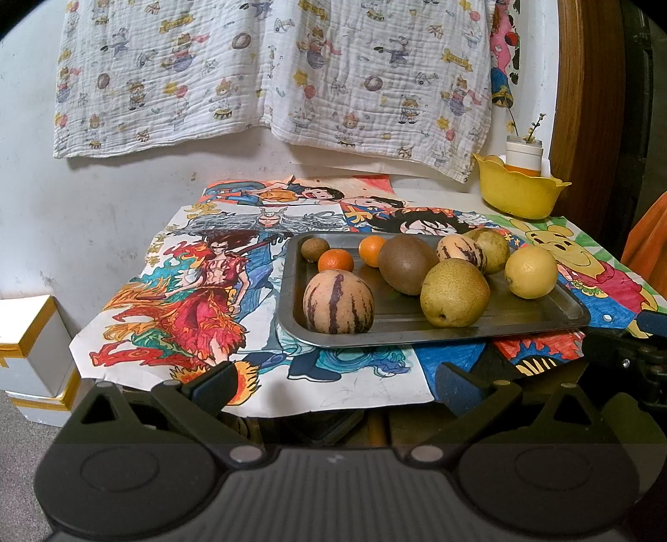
[request] Work out how much farther the point at (339, 80) lies from the camera than the point at (419, 406) does. Reply in plain English.
[reply] Just about 30.0 cm.
[request] What's the distance to the point at (91, 167) from the camera position? Reply in plain English.
[reply] The depth is 48.8 cm.
[request] If I'm looking through this camera, how far away is the point at (160, 195)? Reply in plain English.
[reply] About 56.4 cm.
